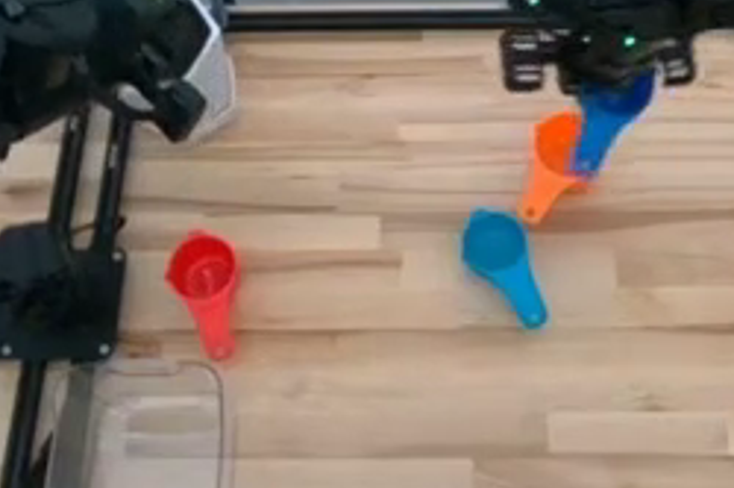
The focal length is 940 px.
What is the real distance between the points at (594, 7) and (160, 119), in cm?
36.9
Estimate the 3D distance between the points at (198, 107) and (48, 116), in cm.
11.2
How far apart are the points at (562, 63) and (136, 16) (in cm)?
37.0
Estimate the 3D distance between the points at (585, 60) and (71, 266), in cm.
54.7
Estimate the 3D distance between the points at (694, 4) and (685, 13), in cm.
1.4
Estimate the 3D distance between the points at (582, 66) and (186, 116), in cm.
34.5
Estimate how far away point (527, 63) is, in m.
0.838
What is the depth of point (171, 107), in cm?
76.5
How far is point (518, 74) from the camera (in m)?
0.834
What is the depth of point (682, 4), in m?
0.688
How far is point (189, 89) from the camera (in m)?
0.769
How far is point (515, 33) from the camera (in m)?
0.843
